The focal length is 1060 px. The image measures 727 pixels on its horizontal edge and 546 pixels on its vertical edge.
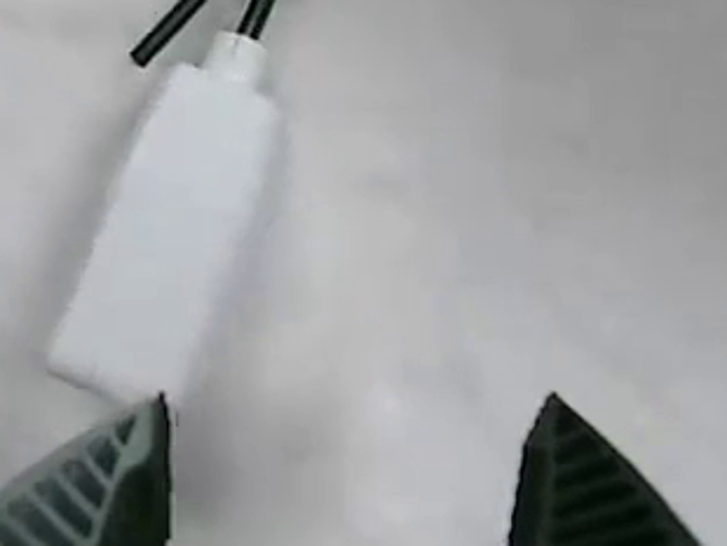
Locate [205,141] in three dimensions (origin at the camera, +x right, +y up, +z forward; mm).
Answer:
(-24, 20, 161)

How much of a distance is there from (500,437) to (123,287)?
6.3cm

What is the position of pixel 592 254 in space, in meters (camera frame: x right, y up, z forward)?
(0.033, 0.003, 0.162)

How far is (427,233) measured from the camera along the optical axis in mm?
163

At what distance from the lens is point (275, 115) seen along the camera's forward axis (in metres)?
0.160

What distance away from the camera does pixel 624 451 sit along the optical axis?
16.8 centimetres

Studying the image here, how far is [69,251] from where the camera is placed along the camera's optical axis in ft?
0.544

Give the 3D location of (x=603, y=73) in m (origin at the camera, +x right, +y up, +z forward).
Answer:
(0.034, 0.028, 0.157)

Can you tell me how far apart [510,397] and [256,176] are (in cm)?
5.1

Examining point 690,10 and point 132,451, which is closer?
point 132,451

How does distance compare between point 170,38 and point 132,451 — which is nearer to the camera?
point 132,451

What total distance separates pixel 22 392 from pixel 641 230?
0.100 meters

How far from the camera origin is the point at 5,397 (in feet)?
0.563

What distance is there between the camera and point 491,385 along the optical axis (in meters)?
0.167

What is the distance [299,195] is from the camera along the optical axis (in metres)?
0.162

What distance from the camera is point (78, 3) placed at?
15.8 centimetres

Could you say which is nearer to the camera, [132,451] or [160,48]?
[132,451]

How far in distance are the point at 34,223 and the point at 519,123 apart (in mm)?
76

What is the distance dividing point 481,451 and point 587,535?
61 mm

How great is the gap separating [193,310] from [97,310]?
16 mm

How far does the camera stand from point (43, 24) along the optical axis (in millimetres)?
158
